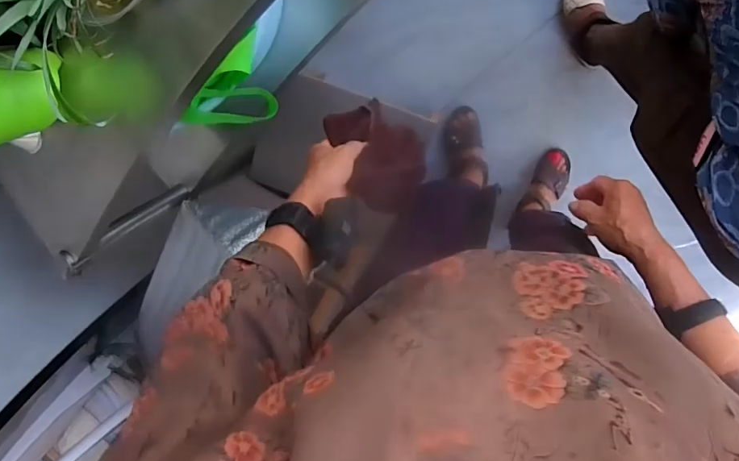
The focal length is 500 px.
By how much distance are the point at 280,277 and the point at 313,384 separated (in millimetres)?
213

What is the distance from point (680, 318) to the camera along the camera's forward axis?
385 millimetres

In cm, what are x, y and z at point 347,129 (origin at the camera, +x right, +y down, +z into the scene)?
(-3.1, -13.0, 63.5)

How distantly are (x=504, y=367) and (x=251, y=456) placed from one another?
13.3cm

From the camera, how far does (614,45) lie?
0.778 metres

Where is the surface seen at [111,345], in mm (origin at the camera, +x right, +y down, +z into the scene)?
(-753, 321, 1262)

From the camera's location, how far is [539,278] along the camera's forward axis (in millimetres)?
337

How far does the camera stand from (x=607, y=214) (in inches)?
18.33

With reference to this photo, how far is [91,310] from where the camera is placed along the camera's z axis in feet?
3.135

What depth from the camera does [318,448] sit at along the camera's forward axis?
7.59 inches

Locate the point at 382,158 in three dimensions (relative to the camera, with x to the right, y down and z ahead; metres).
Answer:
(0.015, -0.089, 0.608)

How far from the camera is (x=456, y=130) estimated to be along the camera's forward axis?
3.906ft

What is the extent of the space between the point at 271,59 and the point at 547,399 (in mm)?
722

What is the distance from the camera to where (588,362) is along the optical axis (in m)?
0.240

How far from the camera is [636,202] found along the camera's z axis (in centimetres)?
45.7
